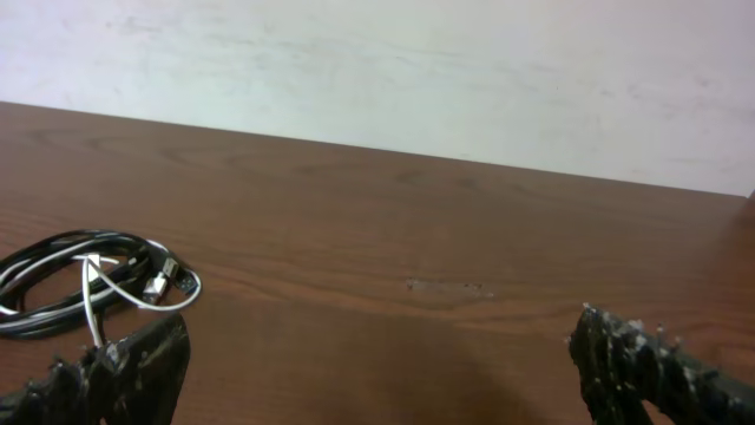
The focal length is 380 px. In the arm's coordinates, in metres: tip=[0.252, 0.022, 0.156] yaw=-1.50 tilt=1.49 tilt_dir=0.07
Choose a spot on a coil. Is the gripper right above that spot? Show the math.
Coil: pixel (87, 283)
Spot straight below the gripper: below the picture
Offset right in the picture ≈ -0.208 m
Offset up in the picture ≈ 0.155 m
Picture right, in the arm's axes = (cos(yaw), sin(yaw)) = (cos(-1.50), sin(-1.50)) = (0.071, -0.997)
Picture up, in the arm's axes = (-sin(yaw), cos(yaw)) = (0.997, 0.071)
Move = offset right × picture right + offset up × picture up = -0.208 × (0.071, -0.997) + 0.155 × (0.997, 0.071) = (0.140, 0.218) m
Goal = tip + move = (0.252, 0.022) + (0.140, 0.218) = (0.392, 0.240) m
Length of the move = √(0.140² + 0.218²) = 0.259 m
Lined up (within 0.02 m)? 0.259 ≥ 0.02, so no
